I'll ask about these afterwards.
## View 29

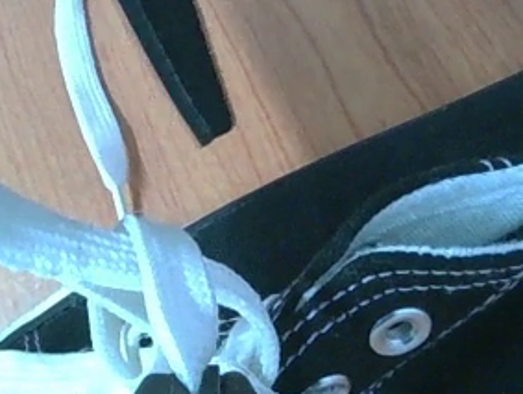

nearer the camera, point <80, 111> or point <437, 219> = point <437, 219>
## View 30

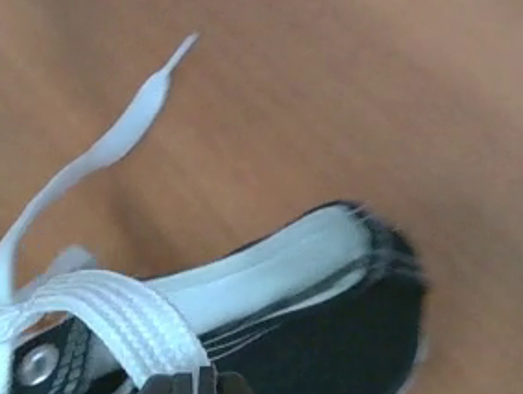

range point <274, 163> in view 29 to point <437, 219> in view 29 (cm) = 7.7
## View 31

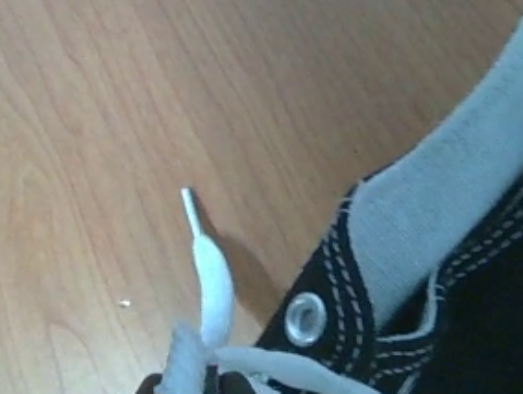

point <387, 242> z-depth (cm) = 15.2
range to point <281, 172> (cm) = 21.5
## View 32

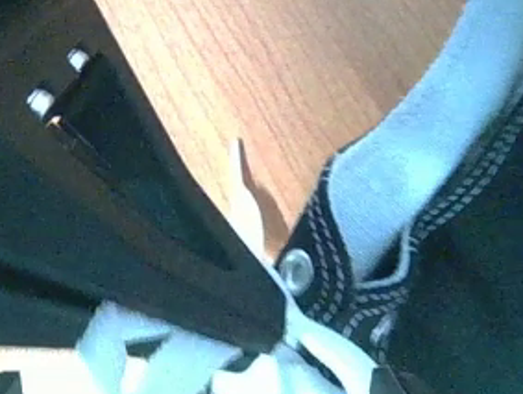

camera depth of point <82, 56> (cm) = 13.8
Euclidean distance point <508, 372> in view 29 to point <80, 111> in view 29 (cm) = 13.9
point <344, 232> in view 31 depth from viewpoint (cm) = 14.4
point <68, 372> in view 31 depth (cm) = 22.6
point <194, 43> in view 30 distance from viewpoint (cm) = 27.5
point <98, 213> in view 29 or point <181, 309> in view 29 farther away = point <98, 213> in view 29
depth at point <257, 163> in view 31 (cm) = 21.9
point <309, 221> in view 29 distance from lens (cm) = 15.6
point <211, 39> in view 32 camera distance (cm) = 26.1
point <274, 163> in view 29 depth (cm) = 19.1
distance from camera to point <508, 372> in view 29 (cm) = 12.6
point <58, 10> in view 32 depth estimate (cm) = 13.3
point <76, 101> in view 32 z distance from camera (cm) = 14.5
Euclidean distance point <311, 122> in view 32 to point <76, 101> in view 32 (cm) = 10.6
